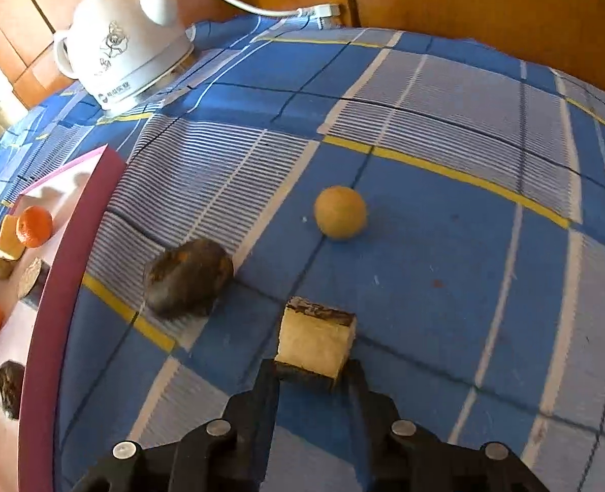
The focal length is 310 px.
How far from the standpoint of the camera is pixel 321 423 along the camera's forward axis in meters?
0.114

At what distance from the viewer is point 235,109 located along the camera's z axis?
0.770 feet

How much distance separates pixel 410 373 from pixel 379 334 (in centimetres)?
2.2

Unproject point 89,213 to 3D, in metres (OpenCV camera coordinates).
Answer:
(-0.155, -0.029, 0.190)

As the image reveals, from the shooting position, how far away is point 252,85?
0.252 m

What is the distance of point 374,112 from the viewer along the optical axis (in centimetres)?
20.2

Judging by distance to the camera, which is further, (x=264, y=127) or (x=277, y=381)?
(x=264, y=127)

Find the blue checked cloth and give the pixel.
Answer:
(469, 235)

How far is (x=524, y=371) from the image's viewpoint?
105 mm

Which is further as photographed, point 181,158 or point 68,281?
point 181,158

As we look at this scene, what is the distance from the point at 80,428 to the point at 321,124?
24.5 cm

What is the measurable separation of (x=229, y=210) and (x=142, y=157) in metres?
0.105

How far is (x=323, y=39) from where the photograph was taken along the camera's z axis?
0.286m

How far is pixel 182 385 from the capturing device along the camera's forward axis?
13.3 centimetres

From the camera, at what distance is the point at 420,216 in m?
0.155

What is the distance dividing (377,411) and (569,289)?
0.406 ft

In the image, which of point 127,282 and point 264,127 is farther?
point 264,127

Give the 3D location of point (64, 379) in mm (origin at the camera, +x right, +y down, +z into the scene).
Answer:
(-145, 74, 134)
